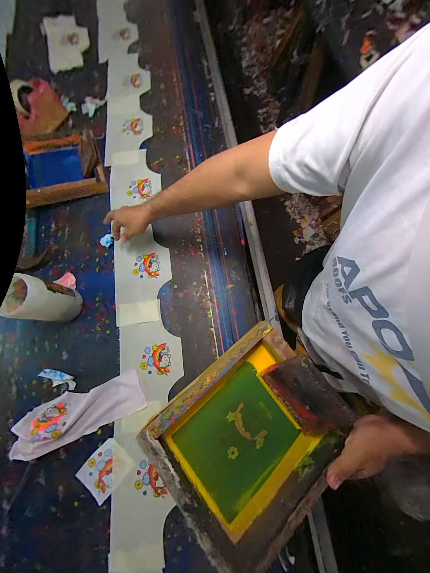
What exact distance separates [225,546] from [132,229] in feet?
1.93

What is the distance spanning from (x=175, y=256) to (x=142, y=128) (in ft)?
1.64

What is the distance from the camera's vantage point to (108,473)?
46.8 cm

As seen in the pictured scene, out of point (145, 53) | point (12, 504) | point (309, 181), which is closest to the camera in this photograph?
point (309, 181)

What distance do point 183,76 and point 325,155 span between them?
2.882 feet

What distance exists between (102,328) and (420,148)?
0.66 meters

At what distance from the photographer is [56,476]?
463 mm

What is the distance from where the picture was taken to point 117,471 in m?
0.47

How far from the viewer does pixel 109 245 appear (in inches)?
23.22

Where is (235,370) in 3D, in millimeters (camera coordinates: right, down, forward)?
(39, 157, 368)

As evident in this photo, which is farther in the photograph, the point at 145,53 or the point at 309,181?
the point at 145,53

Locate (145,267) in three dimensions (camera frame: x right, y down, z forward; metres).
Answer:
(-0.208, -0.056, 0.585)

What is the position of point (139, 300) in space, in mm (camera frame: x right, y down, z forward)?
(-217, 42, 565)

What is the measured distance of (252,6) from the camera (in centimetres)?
166.0

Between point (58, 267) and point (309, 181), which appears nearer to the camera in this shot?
point (309, 181)

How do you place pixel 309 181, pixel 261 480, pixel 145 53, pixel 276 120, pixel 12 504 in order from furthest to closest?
pixel 276 120 → pixel 145 53 → pixel 12 504 → pixel 261 480 → pixel 309 181

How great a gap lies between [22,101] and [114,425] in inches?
38.70

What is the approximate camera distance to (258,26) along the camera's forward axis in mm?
1786

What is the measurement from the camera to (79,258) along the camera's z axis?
0.59m

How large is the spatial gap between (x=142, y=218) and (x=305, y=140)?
36.3 centimetres

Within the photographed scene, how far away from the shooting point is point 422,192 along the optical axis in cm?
15.9

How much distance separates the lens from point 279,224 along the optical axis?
59.50 inches

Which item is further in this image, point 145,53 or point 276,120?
point 276,120
